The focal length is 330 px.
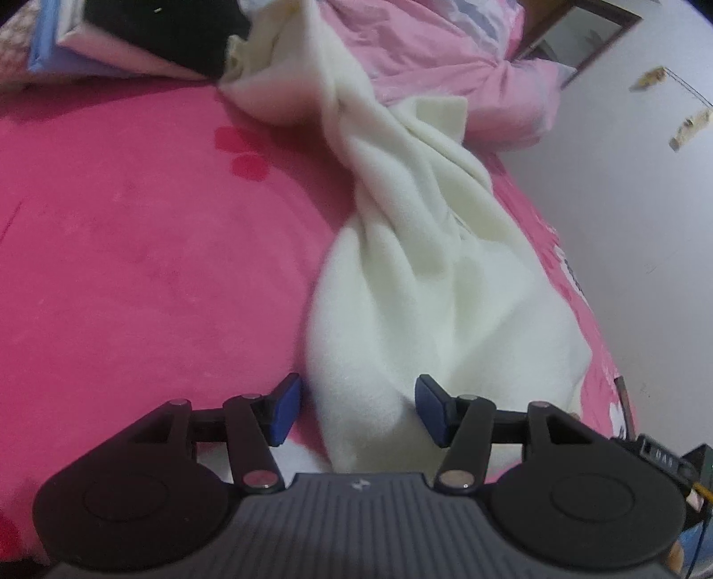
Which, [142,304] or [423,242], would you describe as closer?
[142,304]

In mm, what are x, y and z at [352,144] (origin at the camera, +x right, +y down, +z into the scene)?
(-3, -122, 228)

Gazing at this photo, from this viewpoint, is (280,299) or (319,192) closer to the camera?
(280,299)

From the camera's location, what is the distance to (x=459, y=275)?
256mm

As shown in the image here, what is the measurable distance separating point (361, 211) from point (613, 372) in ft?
2.253

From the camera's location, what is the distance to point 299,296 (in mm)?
192

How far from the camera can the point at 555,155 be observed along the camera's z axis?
1427 mm

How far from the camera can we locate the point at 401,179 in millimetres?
226

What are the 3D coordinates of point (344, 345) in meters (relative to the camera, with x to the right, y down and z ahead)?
(-0.006, 0.018, 0.162)

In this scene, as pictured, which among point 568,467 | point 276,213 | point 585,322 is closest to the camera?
point 568,467

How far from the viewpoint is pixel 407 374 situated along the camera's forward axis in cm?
17.7

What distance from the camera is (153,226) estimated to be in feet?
0.520

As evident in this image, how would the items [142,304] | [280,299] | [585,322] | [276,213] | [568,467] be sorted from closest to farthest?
1. [568,467]
2. [142,304]
3. [280,299]
4. [276,213]
5. [585,322]

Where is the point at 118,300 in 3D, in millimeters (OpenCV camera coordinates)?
(-111, -4, 128)

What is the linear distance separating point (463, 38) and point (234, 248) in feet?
2.073

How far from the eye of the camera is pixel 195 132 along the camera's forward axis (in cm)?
21.7

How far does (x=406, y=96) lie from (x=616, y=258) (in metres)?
1.351

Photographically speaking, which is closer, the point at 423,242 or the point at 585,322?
the point at 423,242

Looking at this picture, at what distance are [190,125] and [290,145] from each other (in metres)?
0.094

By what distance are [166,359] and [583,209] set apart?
177.2 centimetres

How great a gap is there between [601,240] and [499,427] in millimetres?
1658

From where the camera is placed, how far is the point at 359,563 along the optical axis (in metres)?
0.040

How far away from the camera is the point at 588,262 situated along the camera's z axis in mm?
1317
